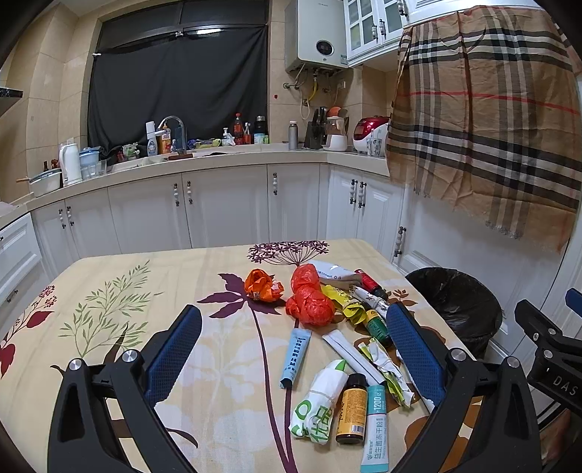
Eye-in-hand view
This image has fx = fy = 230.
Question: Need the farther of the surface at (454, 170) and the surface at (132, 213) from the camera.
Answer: the surface at (132, 213)

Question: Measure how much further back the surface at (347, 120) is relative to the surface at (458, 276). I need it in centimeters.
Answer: 101.1 cm

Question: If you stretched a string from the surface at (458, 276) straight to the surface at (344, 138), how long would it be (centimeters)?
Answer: 113.5 cm

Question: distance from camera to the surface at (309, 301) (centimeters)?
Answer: 26.5 cm

